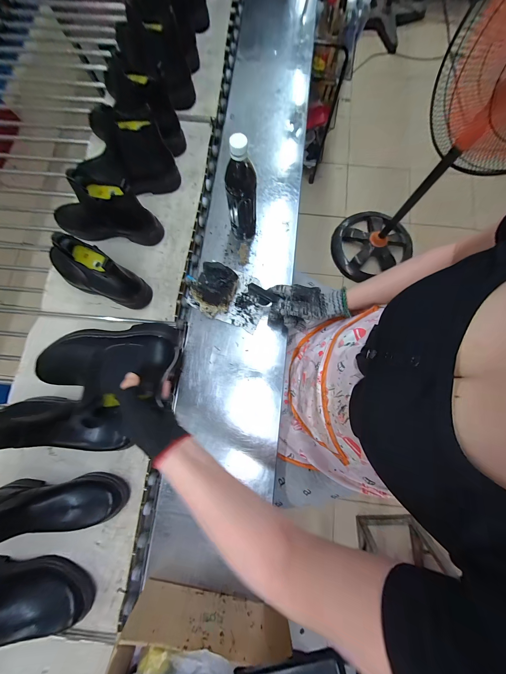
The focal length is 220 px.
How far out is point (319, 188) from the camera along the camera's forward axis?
145.0 cm

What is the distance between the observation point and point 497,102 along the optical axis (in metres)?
0.59

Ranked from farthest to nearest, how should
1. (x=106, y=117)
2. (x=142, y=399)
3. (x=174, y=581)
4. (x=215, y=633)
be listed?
(x=106, y=117) > (x=174, y=581) > (x=215, y=633) > (x=142, y=399)

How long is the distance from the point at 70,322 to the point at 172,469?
496 millimetres

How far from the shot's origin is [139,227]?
54.1 centimetres

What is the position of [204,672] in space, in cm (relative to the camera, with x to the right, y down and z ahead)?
(-6.5, 44.6, 29.8)

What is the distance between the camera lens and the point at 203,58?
69.4 cm

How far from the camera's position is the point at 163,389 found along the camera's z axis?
34.9cm

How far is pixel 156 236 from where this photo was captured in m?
0.58

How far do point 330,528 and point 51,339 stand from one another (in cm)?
128.1

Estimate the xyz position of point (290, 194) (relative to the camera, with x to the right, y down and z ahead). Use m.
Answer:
(0.097, -0.370, 0.580)

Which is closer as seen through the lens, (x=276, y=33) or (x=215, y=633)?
(x=215, y=633)

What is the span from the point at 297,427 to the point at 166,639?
36.7 cm

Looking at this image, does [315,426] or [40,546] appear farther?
[40,546]

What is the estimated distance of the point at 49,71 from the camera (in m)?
0.73

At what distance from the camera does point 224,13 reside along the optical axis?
0.76 m

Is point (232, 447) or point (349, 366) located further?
point (232, 447)

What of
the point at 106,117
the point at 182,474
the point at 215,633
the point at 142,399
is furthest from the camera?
the point at 106,117

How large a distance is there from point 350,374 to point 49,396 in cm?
63.3

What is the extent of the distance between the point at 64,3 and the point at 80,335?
1.33 metres

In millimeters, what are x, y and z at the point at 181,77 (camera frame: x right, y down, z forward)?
(-205, -746, 643)

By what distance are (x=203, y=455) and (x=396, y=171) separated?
6.175ft

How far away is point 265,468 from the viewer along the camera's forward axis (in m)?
0.47
